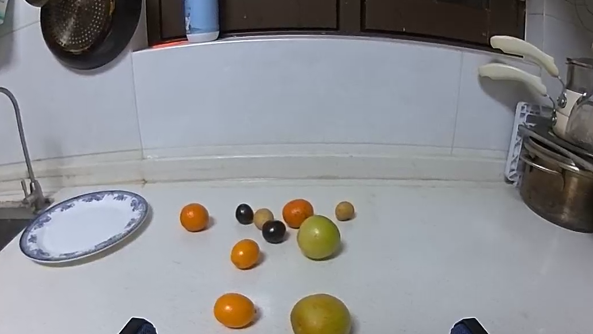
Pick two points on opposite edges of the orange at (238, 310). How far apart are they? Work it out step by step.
Real size ≈ 3.8 cm
Edge pixels: (213, 310), (254, 310)
Size in pixels = 254 - 213 = 41 px
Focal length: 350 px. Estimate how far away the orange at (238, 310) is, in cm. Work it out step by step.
Depth = focal length × real size / size in pixels = 350 × 3.8 / 41 = 32.4 cm
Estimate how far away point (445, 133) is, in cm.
61.7
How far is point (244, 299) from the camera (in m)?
0.318
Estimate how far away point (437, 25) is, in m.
0.579
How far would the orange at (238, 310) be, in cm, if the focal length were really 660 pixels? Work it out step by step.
Depth = focal length × real size / size in pixels = 660 × 3.8 / 41 = 61.2 cm
